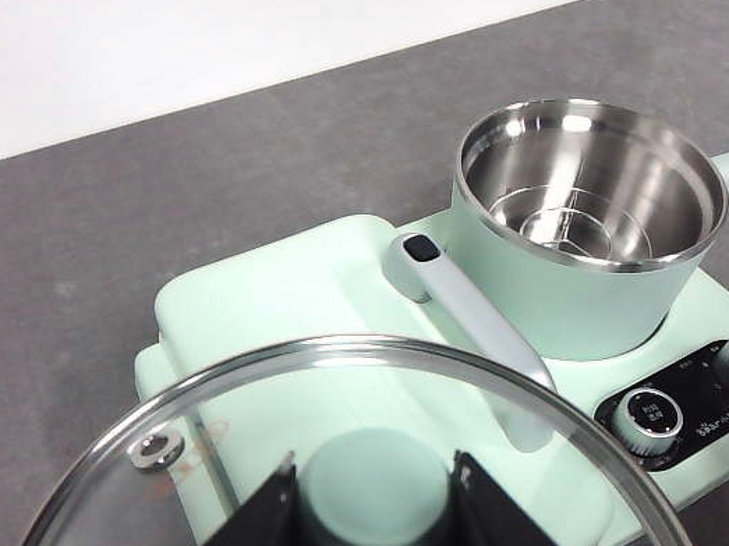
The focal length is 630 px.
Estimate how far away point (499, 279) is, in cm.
36.9
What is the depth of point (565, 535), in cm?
28.2
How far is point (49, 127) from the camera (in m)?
0.60
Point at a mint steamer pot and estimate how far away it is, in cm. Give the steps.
Location: (586, 216)
Opposite edges: (574, 359), (634, 112)
Span in the image = √((634 − 574)² + (359 − 112)²) = 254 px
Real span ≈ 16.9 cm
Distance = focal length × real span ÷ span in the image = 630 × 16.9 ÷ 254 = 41.9 cm
